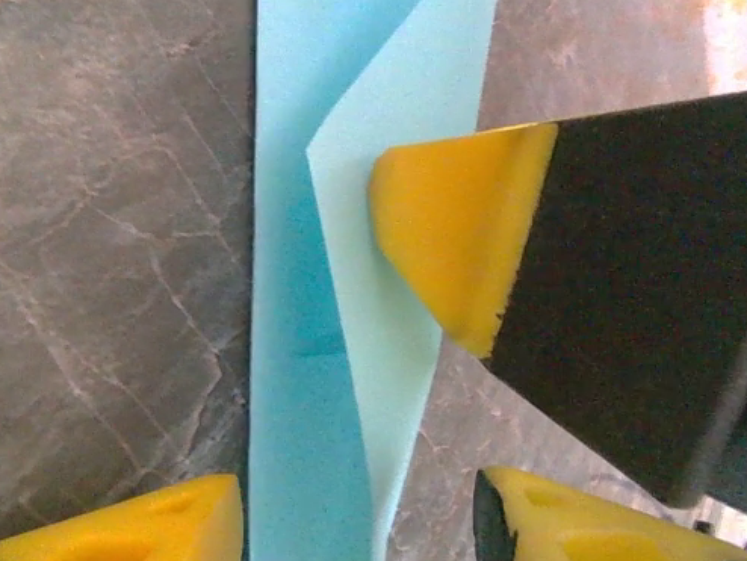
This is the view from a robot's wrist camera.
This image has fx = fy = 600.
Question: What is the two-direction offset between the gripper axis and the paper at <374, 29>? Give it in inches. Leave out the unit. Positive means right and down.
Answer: [0.1, -2.5]

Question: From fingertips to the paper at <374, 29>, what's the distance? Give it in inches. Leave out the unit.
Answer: 4.3

